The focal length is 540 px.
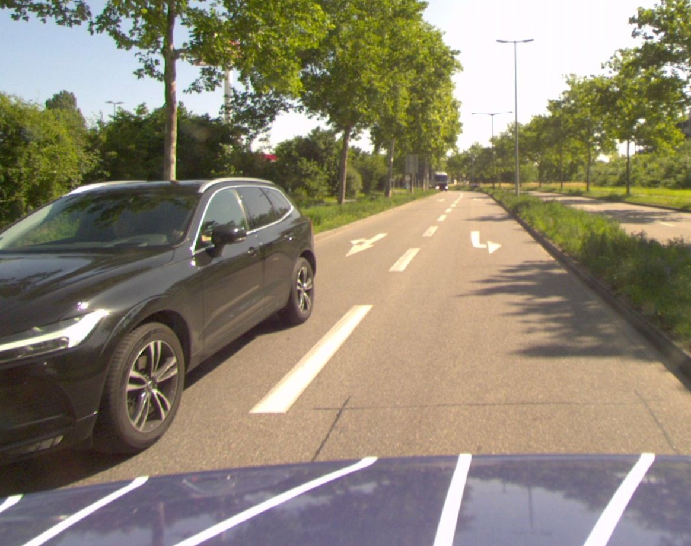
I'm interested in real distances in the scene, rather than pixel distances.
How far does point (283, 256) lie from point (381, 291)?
303 centimetres

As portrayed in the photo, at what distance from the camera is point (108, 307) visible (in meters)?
3.54

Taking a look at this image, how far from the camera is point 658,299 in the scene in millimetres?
5430

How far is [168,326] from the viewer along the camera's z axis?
12.9 feet

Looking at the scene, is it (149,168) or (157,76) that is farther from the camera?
(149,168)

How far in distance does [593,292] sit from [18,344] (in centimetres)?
615

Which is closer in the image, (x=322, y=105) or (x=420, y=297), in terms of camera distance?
(x=420, y=297)

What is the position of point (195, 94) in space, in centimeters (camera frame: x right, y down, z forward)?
(-368, -458, 1438)

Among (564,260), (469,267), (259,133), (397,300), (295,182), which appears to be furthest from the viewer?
(295,182)

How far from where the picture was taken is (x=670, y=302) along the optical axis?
202 inches

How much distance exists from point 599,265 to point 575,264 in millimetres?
1041

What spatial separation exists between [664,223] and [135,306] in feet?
64.7

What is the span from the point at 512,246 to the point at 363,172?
52.4 metres

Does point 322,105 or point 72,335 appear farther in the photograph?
point 322,105

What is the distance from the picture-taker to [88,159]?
2033cm

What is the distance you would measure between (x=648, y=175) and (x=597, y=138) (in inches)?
956

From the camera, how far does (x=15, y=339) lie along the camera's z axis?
3240 millimetres

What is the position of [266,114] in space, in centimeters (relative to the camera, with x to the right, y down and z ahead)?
(-356, -759, 2638)

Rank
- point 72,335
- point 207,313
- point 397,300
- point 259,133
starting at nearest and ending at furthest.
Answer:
point 72,335 → point 207,313 → point 397,300 → point 259,133

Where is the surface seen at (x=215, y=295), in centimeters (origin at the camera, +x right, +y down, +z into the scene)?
(-92, 14, 448)

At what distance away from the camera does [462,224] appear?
64.9 feet

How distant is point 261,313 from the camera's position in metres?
5.38

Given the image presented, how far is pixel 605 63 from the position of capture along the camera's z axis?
35.9 metres
